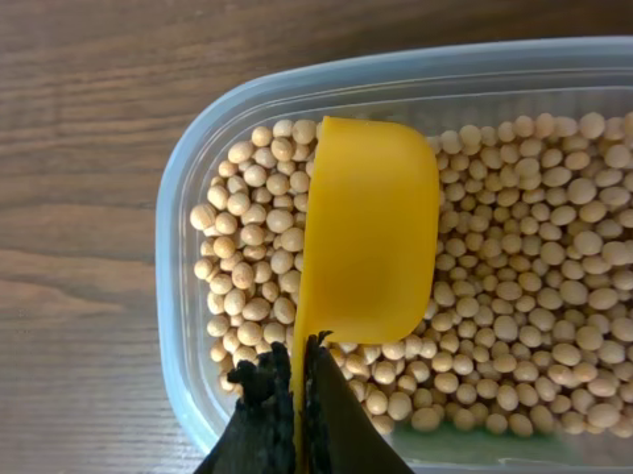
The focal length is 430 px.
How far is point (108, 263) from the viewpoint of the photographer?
0.193m

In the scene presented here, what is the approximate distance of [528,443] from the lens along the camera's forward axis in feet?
0.405

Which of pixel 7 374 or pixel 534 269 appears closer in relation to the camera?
pixel 534 269

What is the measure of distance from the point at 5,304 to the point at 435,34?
0.233 metres

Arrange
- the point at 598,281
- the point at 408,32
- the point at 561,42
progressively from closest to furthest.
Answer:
the point at 561,42, the point at 598,281, the point at 408,32

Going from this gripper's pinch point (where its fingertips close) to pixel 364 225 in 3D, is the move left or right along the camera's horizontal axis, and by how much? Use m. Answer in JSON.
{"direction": "right", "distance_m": 0.020}

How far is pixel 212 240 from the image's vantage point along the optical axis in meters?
0.125

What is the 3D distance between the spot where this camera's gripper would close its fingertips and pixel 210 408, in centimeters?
3.4

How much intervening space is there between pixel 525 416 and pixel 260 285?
8.5 cm

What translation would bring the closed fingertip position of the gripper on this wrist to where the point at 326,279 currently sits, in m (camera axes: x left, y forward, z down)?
(-0.010, 0.012, -0.024)

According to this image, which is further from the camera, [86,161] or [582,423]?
[86,161]

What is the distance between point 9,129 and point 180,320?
0.158 meters

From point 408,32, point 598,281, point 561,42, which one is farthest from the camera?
point 408,32

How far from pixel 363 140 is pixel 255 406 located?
0.070 metres

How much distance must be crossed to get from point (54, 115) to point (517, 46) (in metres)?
0.195

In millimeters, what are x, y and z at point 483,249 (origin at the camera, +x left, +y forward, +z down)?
(-51, 136, 4)

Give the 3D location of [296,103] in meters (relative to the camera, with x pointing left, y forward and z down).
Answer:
(0.006, 0.119, -0.037)

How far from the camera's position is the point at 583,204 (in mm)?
131

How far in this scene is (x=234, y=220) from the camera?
12.8cm

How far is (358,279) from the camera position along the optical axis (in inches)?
4.24

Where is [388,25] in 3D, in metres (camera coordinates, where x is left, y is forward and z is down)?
(-0.030, 0.182, -0.089)

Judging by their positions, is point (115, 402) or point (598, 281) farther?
point (115, 402)

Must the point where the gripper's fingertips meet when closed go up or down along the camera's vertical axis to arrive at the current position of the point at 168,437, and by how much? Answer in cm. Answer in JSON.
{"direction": "down", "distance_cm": 5.8}

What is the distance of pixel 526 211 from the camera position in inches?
5.30

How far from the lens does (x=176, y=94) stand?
190mm

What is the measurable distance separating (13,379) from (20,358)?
0.037 ft

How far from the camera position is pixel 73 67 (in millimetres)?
194
